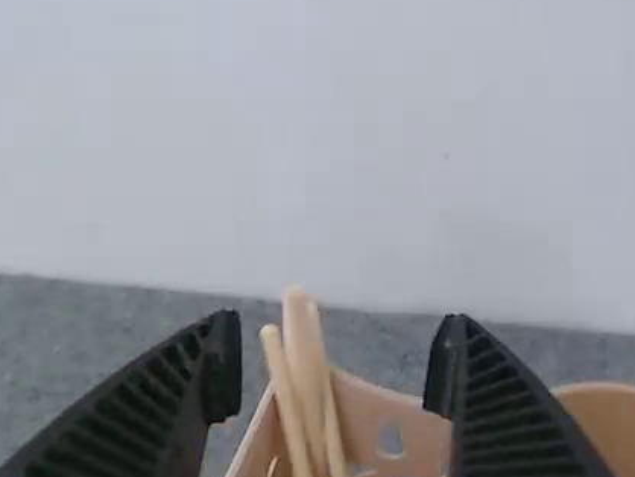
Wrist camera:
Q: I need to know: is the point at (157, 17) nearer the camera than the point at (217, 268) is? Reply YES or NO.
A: YES
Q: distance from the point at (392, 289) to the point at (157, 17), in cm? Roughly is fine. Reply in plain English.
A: 24 centimeters or so.
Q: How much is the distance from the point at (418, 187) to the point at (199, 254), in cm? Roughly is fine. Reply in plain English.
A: Roughly 16 centimeters in a straight line.
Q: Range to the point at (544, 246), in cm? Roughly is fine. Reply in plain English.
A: 47 centimeters.
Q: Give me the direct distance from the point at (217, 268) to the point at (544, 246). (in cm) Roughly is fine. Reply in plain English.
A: It comes to 23 centimeters.
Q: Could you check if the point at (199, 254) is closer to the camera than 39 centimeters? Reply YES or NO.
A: NO
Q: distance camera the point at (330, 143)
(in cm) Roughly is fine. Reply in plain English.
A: Approximately 43 centimeters.
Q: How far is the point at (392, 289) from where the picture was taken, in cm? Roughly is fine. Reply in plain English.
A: Close to 49 centimeters.
